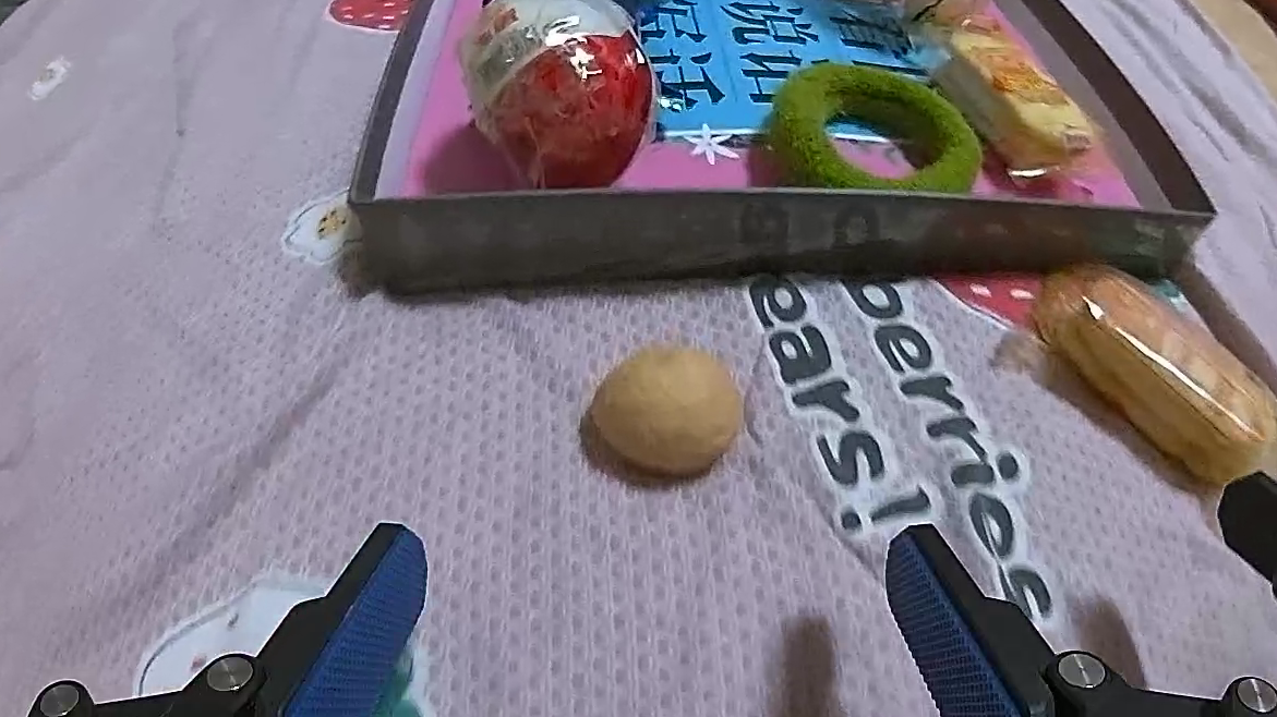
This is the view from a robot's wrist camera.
the yellow snack pack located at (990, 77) is the destination; in depth from the camera, the tan ball goes farther
The horizontal direction the yellow snack pack must move in the image to reach the tan ball is left.
The yellow snack pack is the target; the vertical direction the tan ball needs to travel in the image is up.
